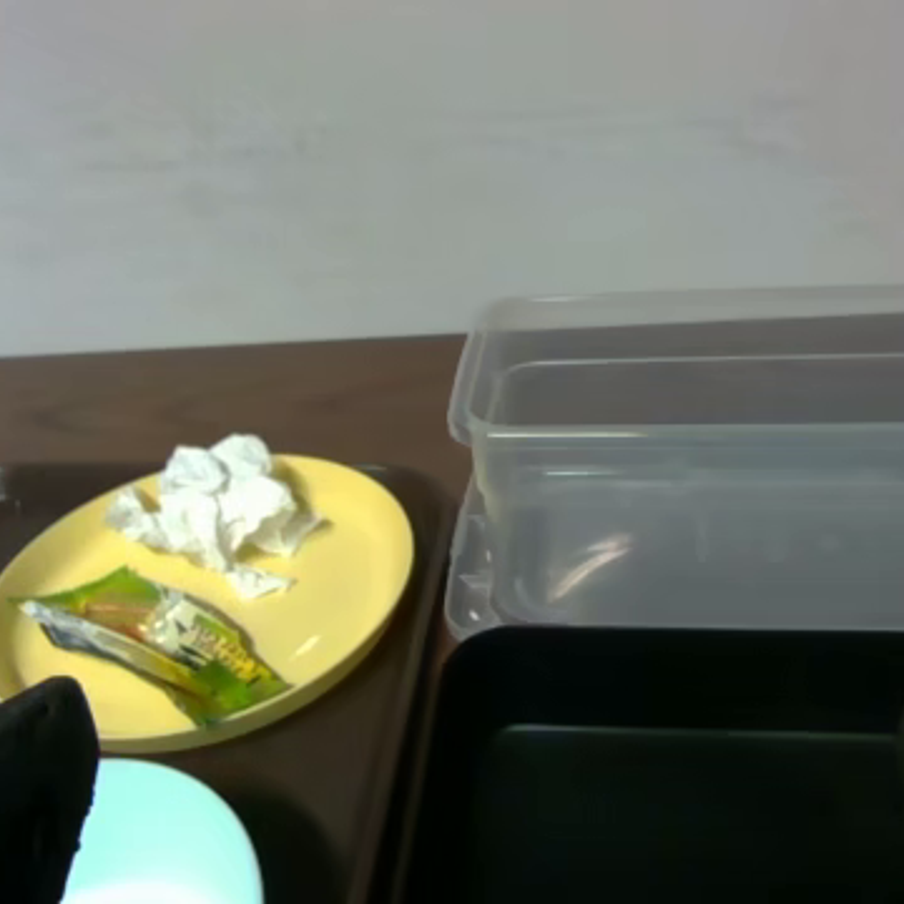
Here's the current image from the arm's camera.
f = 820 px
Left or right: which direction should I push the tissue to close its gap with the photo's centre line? Right.
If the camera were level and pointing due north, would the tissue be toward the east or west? West.
